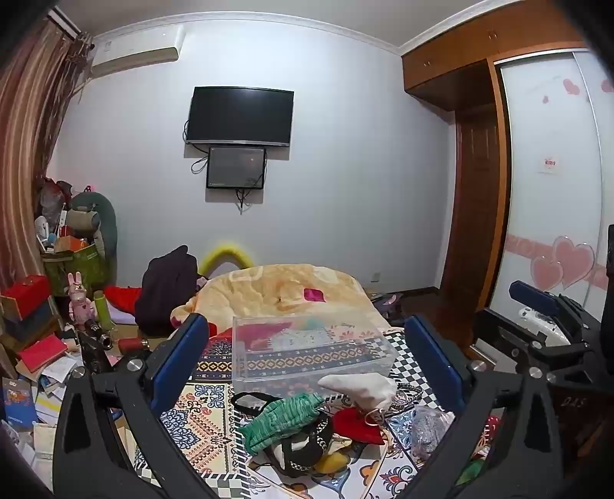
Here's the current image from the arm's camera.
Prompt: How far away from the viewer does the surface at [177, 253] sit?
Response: Approximately 1025 mm.

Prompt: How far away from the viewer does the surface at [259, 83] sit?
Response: Approximately 1433 mm.

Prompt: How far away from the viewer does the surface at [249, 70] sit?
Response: Approximately 1381 mm.

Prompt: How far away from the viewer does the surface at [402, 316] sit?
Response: Approximately 1753 mm.

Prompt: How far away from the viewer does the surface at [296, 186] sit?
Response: Approximately 1705 mm.

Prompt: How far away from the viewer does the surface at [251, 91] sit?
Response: Approximately 1377 mm.

